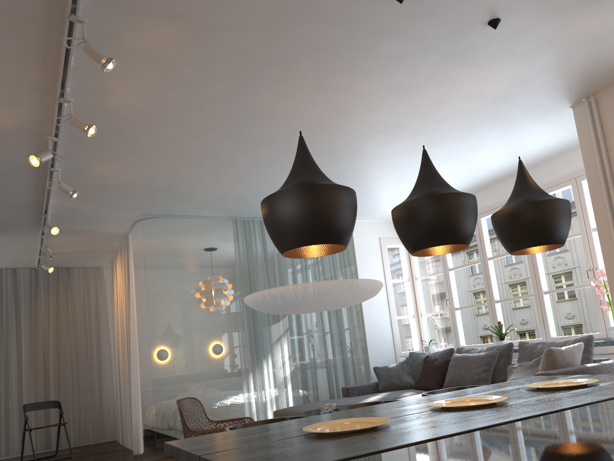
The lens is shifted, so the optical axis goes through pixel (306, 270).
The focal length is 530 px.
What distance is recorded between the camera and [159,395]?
5790mm

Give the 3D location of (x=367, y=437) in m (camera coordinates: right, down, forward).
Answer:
(0.21, 0.59, 1.86)

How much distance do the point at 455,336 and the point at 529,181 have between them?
14.5ft

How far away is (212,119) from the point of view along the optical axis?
13.0ft

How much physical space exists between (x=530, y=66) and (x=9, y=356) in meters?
7.67

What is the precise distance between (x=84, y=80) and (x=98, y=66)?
0.61 ft

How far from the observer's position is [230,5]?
272 cm

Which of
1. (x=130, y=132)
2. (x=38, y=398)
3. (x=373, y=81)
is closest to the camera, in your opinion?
(x=373, y=81)

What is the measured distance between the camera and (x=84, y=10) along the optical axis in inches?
104

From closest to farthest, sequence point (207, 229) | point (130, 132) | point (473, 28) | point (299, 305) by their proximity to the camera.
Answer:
point (473, 28), point (130, 132), point (299, 305), point (207, 229)

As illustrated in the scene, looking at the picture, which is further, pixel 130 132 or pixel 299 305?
pixel 299 305

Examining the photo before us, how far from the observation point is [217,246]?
6.44m

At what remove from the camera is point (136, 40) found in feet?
9.56

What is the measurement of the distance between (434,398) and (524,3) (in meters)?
2.26

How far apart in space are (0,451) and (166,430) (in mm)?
3362

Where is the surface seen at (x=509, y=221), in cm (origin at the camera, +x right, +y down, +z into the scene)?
(108, -26, 281)

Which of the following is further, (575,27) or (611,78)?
(611,78)

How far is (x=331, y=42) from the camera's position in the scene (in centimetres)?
315

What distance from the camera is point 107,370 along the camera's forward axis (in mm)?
8324

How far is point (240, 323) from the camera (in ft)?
21.0

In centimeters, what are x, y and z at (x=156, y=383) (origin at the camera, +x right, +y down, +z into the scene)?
(-164, 124, 580)

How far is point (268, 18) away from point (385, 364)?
5286 millimetres

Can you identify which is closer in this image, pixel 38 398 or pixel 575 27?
pixel 575 27
